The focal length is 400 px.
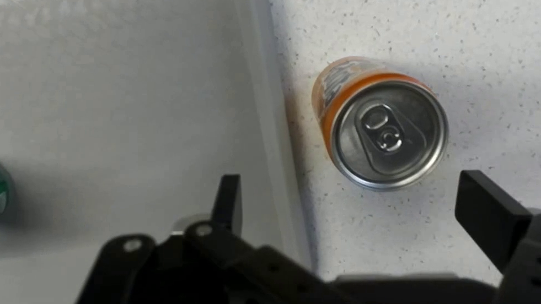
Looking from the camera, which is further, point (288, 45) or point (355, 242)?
point (355, 242)

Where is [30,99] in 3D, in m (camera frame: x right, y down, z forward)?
(-0.169, -0.037, 0.285)

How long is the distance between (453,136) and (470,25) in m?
0.077

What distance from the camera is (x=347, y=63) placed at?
23.9 cm

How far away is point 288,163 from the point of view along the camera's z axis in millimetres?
281

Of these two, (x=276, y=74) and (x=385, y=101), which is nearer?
(x=385, y=101)

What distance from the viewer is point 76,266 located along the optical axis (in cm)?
32.7

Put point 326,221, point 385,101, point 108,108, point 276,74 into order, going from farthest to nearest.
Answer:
point 326,221 > point 108,108 > point 276,74 > point 385,101

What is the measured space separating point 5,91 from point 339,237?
0.266m

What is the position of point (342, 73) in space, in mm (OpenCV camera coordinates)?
(39, -43, 217)

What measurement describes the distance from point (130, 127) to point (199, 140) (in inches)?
1.95

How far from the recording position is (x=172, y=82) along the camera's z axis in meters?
0.279

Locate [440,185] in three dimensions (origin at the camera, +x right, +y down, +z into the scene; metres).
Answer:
(0.127, 0.025, 0.301)

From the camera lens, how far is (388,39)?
0.881 feet

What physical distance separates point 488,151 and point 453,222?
6.1cm

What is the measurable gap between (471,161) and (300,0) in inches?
6.67

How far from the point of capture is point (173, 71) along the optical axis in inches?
10.89

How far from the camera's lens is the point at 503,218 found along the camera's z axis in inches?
5.00

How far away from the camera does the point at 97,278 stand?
0.307 ft

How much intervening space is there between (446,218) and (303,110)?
141mm

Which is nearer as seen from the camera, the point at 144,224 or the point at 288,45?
the point at 288,45

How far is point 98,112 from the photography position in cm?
28.7

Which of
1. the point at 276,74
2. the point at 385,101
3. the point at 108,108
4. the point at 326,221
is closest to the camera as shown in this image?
the point at 385,101
